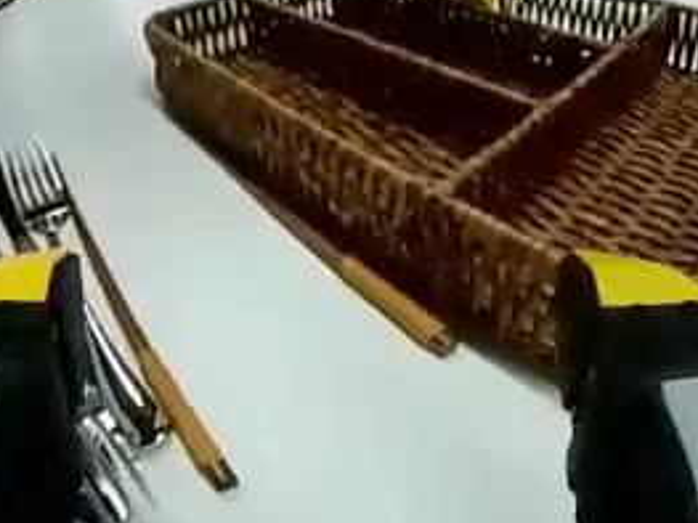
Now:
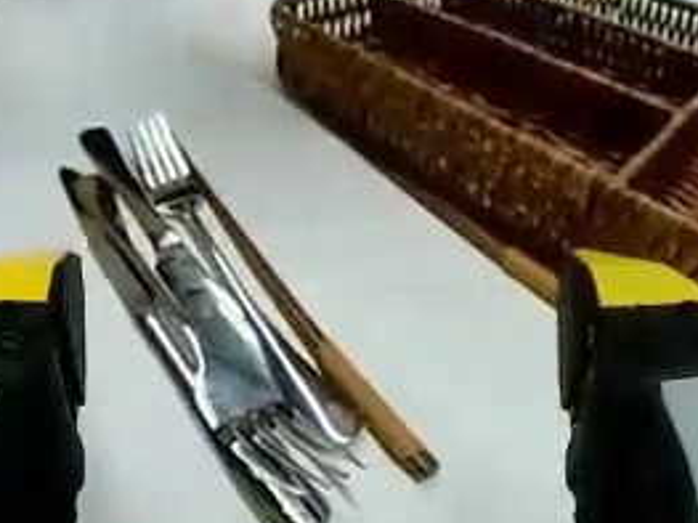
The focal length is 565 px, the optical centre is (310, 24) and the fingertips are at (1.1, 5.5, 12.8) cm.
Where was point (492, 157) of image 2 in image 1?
[324, 167]
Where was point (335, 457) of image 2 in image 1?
[141, 461]
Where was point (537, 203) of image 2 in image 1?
[367, 211]
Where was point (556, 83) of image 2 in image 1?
[418, 83]
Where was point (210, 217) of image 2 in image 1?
[71, 231]
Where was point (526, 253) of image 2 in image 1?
[362, 262]
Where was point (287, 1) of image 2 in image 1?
[162, 18]
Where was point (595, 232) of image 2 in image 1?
[424, 241]
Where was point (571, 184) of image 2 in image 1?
[385, 192]
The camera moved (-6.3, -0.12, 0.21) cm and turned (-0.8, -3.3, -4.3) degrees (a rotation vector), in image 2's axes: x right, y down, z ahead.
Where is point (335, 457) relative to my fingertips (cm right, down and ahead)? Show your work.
Match in image 1: (141, 461)
Lens distortion: too large to triangulate
Depth by eye ≈ 13.4 cm
Right of the camera ≈ 0.8 cm
Down from the camera ≈ 13.2 cm
Offset = (right, down, depth) − fingertips = (0.8, 13.2, 13.4) − (1.1, 5.5, 12.8) = (-0.3, 7.7, 0.6) cm
Between the fingers? no
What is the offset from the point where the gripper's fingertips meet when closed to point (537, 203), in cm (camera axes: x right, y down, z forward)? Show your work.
Match in image 1: (367, 211)
Lens distortion: too large to triangulate
Depth by eye ≈ 20.6 cm
Right of the camera ≈ 9.1 cm
Down from the camera ≈ 7.2 cm
Offset = (right, down, depth) − fingertips = (9.1, 7.2, 20.6) − (1.1, 5.5, 12.8) = (8.0, 1.7, 7.8) cm
Between the fingers? no
